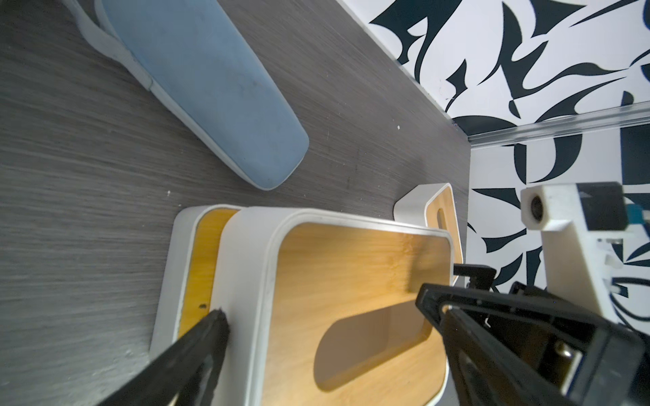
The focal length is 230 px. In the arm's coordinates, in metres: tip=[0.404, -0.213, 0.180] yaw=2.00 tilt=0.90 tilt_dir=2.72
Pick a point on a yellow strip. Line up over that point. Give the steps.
Yellow strip: pixel (211, 226)
Where the gripper would land: (319, 317)
Error right in the image: about -0.029 m
Error up in the image: about 0.037 m
Image right, in the arm's axes = (cos(yaw), sin(yaw)) = (cos(2.00), sin(2.00)) = (-0.416, 0.909)
Image up, in the arm's axes = (-sin(yaw), cos(yaw)) = (-0.909, -0.416)
Move = error right * image right + error up * image up = -0.029 * (-0.416, 0.909) + 0.037 * (-0.909, -0.416) = (-0.022, -0.042) m
Goal = tip + move = (0.404, -0.213) + (-0.022, -0.042) = (0.382, -0.255) m
Length of the move = sqrt((-0.022)^2 + (-0.042)^2) = 0.047 m
Lined up before the move (within 0.02 m)? 0.047 >= 0.02, so no
